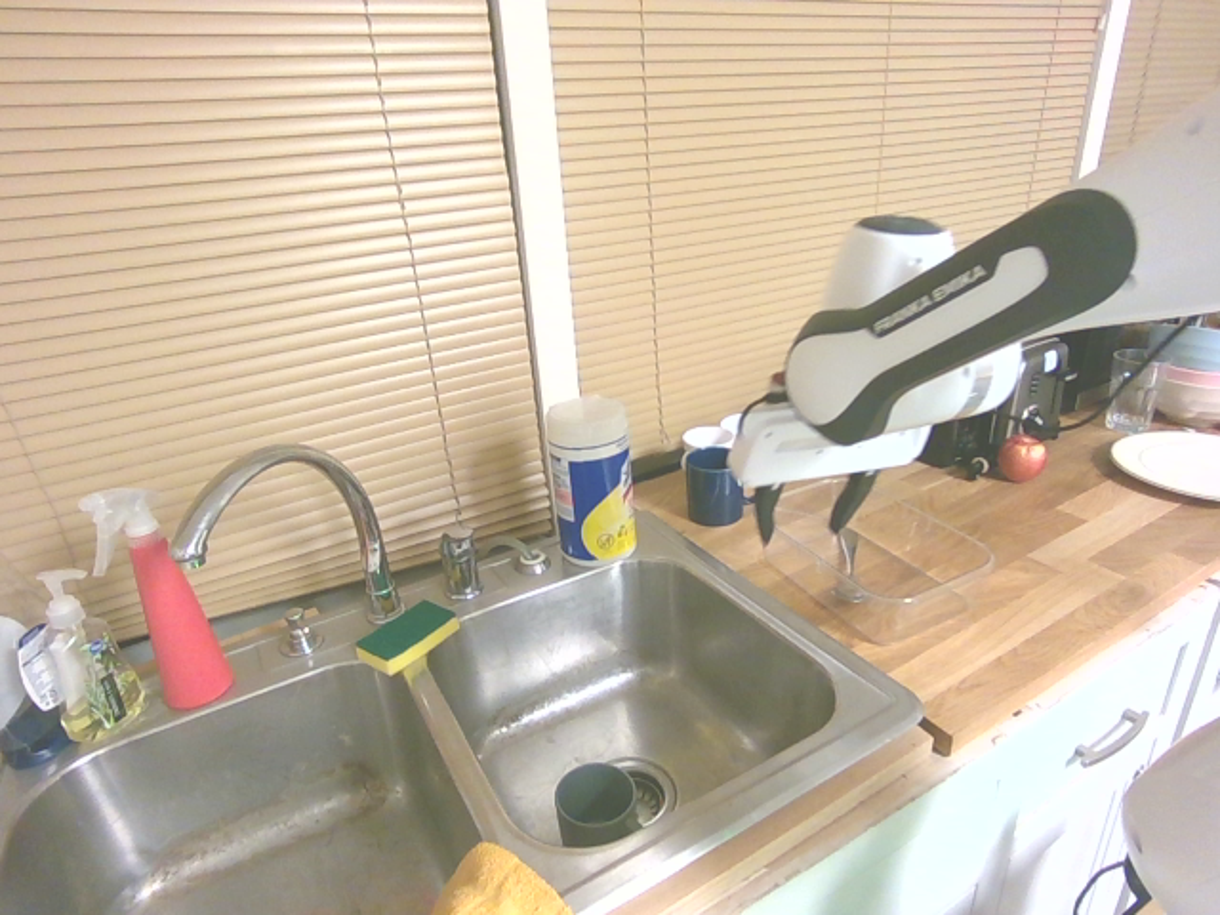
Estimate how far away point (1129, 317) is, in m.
0.401
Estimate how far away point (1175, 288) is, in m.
0.376
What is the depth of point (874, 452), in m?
0.737
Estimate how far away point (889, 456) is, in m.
0.746
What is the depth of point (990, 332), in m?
0.430
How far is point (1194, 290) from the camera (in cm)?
37.5
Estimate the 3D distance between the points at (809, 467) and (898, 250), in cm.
22.6
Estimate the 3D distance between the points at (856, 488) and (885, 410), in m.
0.284
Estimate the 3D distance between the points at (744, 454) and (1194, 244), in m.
0.383
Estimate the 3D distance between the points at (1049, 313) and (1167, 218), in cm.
6.5
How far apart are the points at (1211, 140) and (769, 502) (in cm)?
45.9
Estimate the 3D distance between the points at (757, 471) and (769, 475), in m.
0.015
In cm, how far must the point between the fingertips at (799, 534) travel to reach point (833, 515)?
4.4
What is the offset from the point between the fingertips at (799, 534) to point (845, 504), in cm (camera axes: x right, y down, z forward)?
4.3, -3.4, -2.0
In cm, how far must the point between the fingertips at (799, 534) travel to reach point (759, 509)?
6.8
